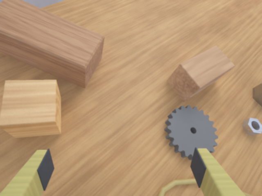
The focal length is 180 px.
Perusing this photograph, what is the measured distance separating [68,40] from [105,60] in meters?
0.051

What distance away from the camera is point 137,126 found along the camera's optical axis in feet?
0.545

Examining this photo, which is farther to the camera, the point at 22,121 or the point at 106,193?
the point at 106,193

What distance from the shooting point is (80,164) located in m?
0.141

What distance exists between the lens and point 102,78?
17.9 cm

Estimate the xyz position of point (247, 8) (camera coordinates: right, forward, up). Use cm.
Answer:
(20.0, 30.6, 15.5)

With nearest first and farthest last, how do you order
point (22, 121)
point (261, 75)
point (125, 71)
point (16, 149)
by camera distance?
point (22, 121)
point (16, 149)
point (125, 71)
point (261, 75)

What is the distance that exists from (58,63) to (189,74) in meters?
0.116

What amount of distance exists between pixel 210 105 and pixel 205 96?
11mm

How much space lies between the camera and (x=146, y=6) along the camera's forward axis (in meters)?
0.245

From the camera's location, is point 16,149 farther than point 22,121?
Yes

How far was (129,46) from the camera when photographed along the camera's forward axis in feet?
0.675

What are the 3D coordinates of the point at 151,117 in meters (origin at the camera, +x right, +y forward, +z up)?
(0.020, 0.173, -0.019)

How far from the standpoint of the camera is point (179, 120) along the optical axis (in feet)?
0.557

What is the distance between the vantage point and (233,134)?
0.187 m

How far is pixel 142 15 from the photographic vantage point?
23.4 cm

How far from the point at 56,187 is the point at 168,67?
0.160 metres
